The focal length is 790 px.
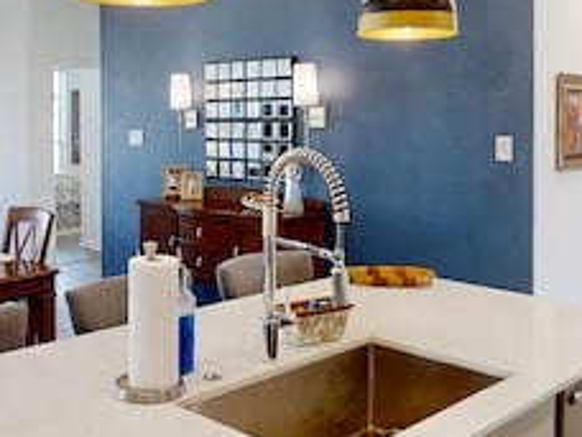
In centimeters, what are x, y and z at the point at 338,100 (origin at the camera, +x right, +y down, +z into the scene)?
(27, -70, 468)

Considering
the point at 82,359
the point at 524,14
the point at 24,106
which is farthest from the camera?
the point at 24,106

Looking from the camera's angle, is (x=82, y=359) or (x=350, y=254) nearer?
(x=82, y=359)

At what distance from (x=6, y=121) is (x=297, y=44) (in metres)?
3.59

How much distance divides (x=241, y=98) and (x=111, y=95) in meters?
1.50

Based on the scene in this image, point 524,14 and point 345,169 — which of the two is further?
point 345,169

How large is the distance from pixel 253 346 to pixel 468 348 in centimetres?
55

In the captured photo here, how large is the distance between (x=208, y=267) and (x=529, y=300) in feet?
8.27

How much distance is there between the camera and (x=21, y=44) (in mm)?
6897

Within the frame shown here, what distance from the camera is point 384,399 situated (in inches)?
85.9

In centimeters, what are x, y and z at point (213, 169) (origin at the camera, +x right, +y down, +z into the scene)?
(-54, -34, 532)

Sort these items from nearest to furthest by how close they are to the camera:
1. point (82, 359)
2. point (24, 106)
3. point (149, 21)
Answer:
point (82, 359)
point (149, 21)
point (24, 106)

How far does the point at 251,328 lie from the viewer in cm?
221

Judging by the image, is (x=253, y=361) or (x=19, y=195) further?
(x=19, y=195)

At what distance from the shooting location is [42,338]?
3914mm

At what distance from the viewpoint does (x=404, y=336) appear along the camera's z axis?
221 cm

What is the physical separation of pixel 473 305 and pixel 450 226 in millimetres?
1754

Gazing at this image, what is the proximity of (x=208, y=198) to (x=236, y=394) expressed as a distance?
3.42 meters

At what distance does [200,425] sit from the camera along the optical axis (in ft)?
5.10

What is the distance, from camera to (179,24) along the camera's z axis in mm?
5478

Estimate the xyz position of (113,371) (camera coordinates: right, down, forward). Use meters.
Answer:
(-0.42, 0.35, 1.85)

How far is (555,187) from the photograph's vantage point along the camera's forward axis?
415 cm

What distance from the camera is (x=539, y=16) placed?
3944 mm
